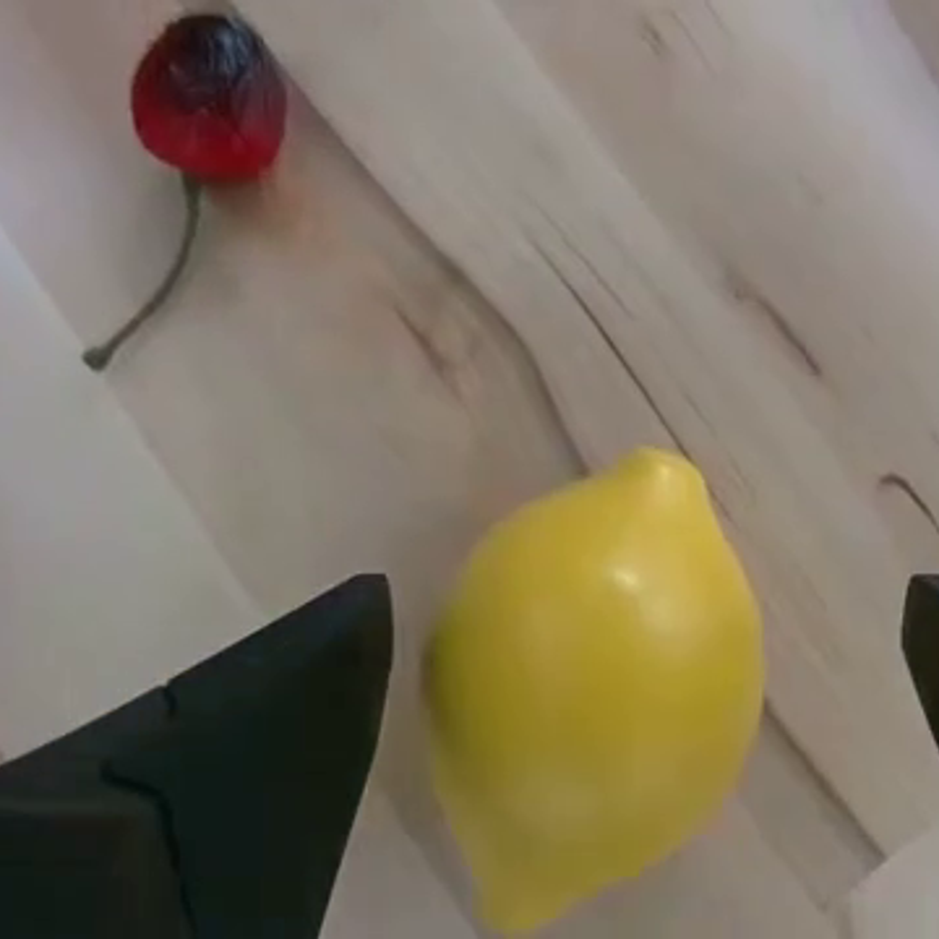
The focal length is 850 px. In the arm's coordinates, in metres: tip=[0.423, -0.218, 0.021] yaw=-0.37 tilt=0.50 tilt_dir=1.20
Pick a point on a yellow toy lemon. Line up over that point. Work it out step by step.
Yellow toy lemon: at (598, 684)
Going straight down, the gripper lands at: (675, 609)
Gap right in the picture ≈ -0.009 m
Gap up in the picture ≈ -0.009 m
Picture right, in the arm's axes = (cos(yaw), sin(yaw)) = (cos(-0.37), sin(-0.37)) = (0.932, -0.362)
Picture up, in the arm's axes = (-sin(yaw), cos(yaw)) = (0.362, 0.932)
Move = gap right × picture right + gap up × picture up = -0.009 × (0.932, -0.362) + (-0.009) × (0.362, 0.932) = (-0.012, -0.005) m
Target = tip + move = (0.423, -0.218) + (-0.012, -0.005) = (0.411, -0.223) m
Length of the move = √((-0.012)² + (-0.005)²) = 0.013 m
Already lined up (within 0.02 m)? 0.013 < 0.02, so yes
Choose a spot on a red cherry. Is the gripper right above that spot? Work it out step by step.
Red cherry: at (209, 97)
Going straight down, the gripper lands at: (675, 609)
Gap right in the picture ≈ -0.067 m
Gap up in the picture ≈ 0.073 m
Picture right, in the arm's axes = (cos(yaw), sin(yaw)) = (cos(-0.37), sin(-0.37)) = (0.932, -0.362)
Picture up, in the arm's axes = (-sin(yaw), cos(yaw)) = (0.362, 0.932)
Move = gap right × picture right + gap up × picture up = -0.067 × (0.932, -0.362) + 0.073 × (0.362, 0.932) = (-0.036, 0.092) m
Target = tip + move = (0.423, -0.218) + (-0.036, 0.092) = (0.387, -0.126) m
Length of the move = √((-0.036)² + 0.092²) = 0.099 m
Lined up (within 0.02 m)? 0.099 ≥ 0.02, so no
